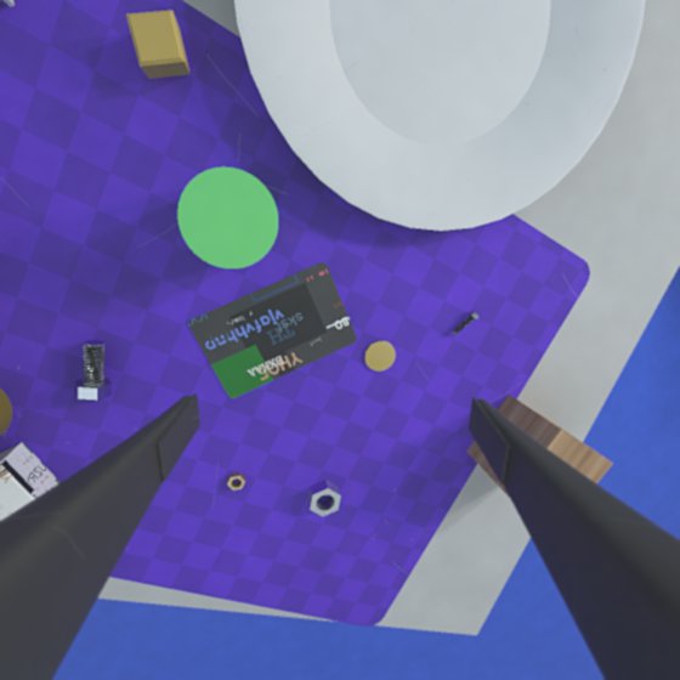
**Question:** What is the distance between the camera and the cylinder at (x=227, y=217), in millimetres?
**Answer:** Close to 170 mm.

**Question:** Which is the far one, the cube at (x=158, y=44) or the nut at (x=238, y=483)?
**Answer:** The nut is further.

**Question:** What's the depth of the coin at (x=379, y=355) in this frame, in millimetres?
**Answer:** I'd say 253 mm.

**Question:** So how far away from us is the bolt at (x=465, y=322) in this picture, in millimetres?
**Answer:** I'd estimate 256 mm.

**Question:** i need the depth for the card at (x=275, y=330)
Answer in millimetres.
**Answer:** That's 236 mm.

**Question:** How much distance lies between the nut at (x=238, y=483) and the coin at (x=379, y=355), point to point, in millimetres?
**Answer:** About 124 mm apart.

**Question:** Figure out whether pixel (x=375, y=403) or pixel (x=210, y=300) is nearer the camera.
**Answer:** Pixel (x=210, y=300).

